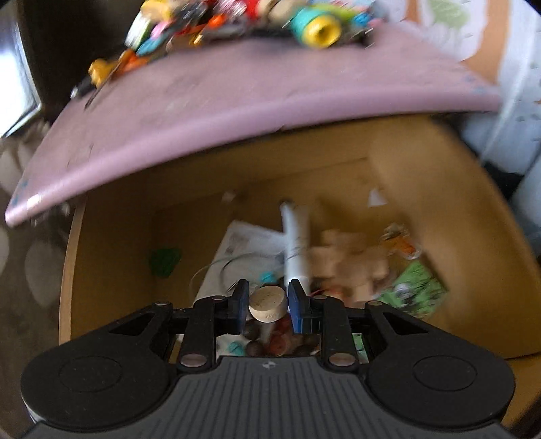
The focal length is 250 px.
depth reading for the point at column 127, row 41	22.9cm
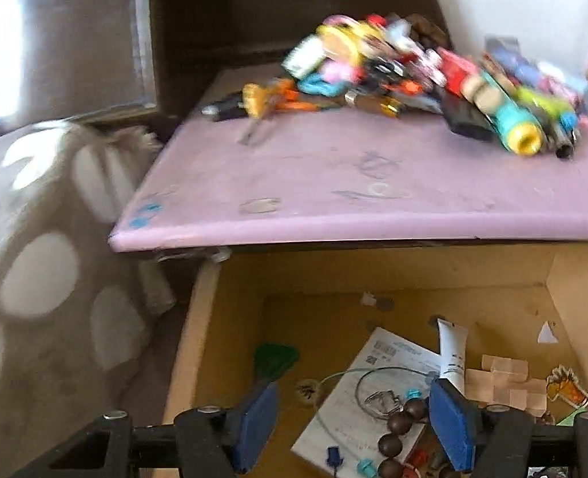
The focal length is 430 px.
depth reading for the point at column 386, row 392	34.0cm
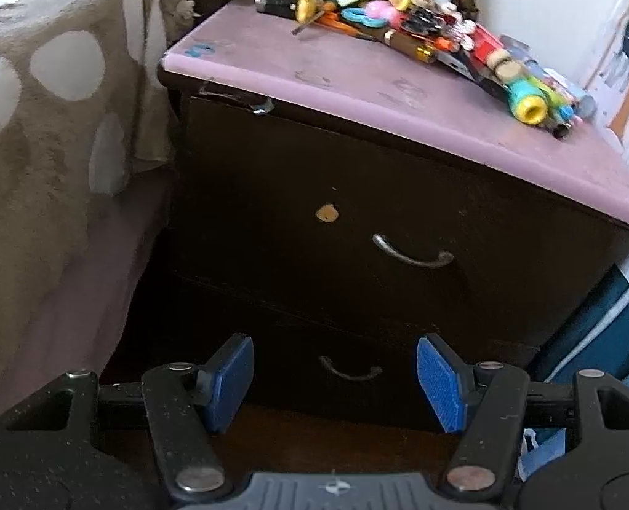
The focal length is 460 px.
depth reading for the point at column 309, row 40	39.0cm
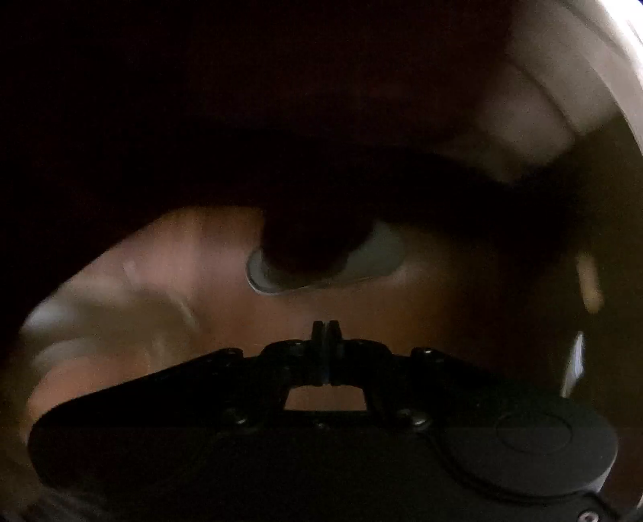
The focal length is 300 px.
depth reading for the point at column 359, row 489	3.8cm
